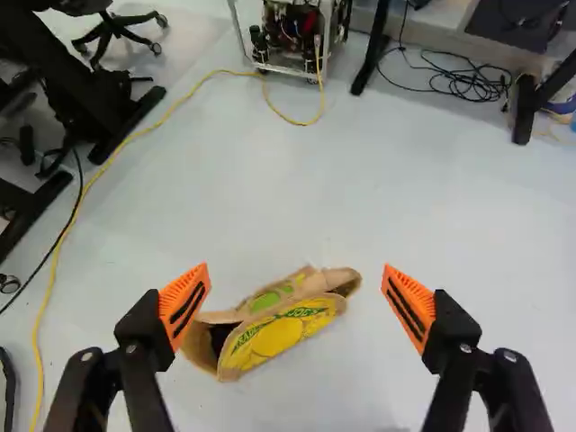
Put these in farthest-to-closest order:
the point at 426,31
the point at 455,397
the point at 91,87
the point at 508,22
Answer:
the point at 426,31, the point at 508,22, the point at 91,87, the point at 455,397

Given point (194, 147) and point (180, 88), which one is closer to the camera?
point (194, 147)

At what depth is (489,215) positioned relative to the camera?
91.4 centimetres

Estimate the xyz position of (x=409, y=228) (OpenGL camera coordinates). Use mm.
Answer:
(475, -16, -906)

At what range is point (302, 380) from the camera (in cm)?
72.6

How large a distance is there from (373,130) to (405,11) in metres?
0.77

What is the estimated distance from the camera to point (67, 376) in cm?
9.1

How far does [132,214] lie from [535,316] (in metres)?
1.68

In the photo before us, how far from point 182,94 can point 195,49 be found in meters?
0.45

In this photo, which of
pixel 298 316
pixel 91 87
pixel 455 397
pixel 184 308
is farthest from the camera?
pixel 91 87

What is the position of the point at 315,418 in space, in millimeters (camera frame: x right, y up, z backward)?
(60, -625, -683)

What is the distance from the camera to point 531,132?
1.04 m

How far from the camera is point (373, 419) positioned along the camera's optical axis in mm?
673

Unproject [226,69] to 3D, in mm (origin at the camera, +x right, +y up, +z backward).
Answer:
(-442, 970, -1342)

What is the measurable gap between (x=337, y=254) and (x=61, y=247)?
47.99 inches

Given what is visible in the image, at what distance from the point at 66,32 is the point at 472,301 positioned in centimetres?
321.3

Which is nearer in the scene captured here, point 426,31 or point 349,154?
point 349,154

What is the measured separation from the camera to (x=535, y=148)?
1.04 metres

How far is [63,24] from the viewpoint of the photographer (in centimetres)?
166.3

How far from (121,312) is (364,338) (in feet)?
3.03

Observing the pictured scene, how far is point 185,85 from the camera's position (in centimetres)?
130.8

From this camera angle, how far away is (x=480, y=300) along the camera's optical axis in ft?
2.59

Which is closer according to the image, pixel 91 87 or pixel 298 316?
pixel 298 316
